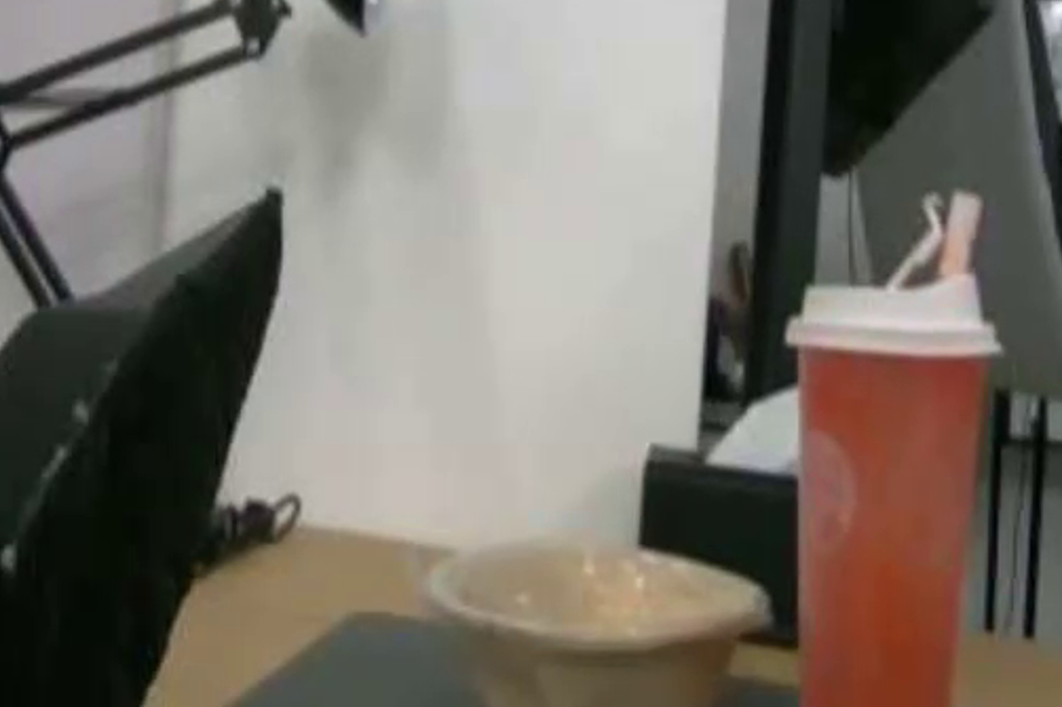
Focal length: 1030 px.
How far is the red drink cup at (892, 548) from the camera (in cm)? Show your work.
True span ≈ 7.0 cm
Edge pixels: (798, 551), (967, 546)
Span in pixels = √((967 - 798)² + (551 - 546)²) = 169 px
Depth = focal length · true span / span in pixels = 1030 · 7.0 / 169 = 42.7 cm
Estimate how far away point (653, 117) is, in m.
0.967
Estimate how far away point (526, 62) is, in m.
0.983
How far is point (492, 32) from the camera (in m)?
0.989
